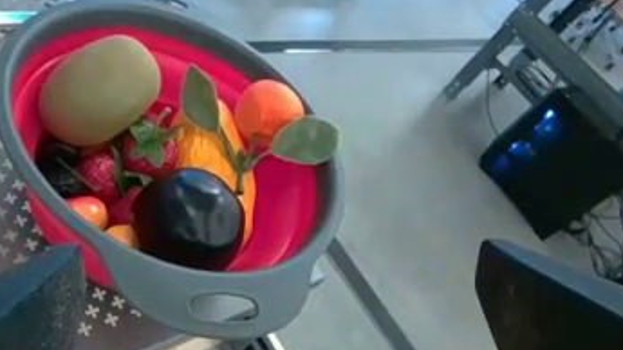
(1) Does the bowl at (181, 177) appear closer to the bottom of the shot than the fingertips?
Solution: No
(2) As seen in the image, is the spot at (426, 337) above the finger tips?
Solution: No
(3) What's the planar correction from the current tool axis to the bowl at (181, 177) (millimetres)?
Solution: Left 41 millimetres; down 50 millimetres
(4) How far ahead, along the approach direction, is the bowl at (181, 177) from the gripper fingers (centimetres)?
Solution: 18.0 centimetres
